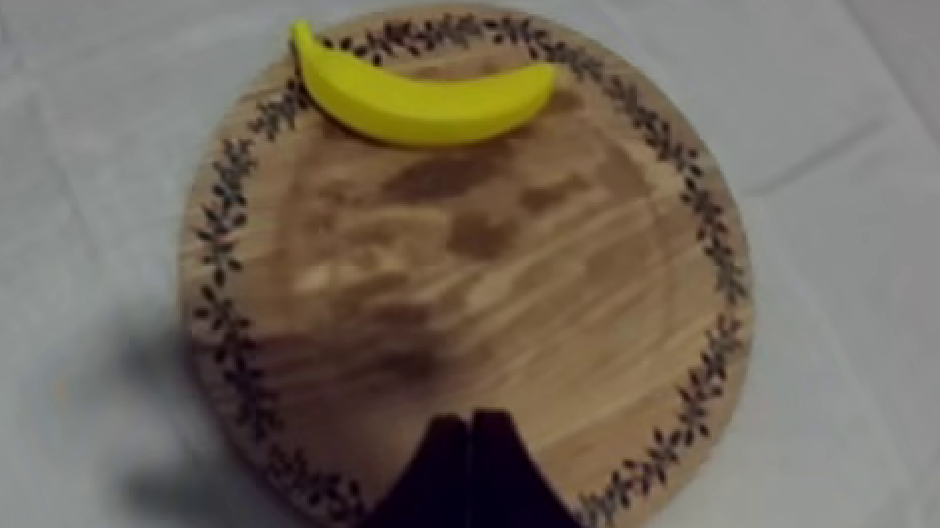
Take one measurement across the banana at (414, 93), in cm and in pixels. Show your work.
Physical size ≈ 12.7 cm
Opposite edges: (302, 74), (536, 114)
Apparent size = √((536 - 302)² + (114 - 74)²) = 237 px
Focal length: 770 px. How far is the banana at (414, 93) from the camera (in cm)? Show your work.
Depth = focal length × physical size / apparent size = 770 × 12.7 / 237 = 41.3 cm
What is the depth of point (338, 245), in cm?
38.5
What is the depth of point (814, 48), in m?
0.519
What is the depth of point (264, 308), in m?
0.362
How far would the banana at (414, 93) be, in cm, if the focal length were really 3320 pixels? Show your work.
Depth = focal length × physical size / apparent size = 3320 × 12.7 / 237 = 177.9 cm
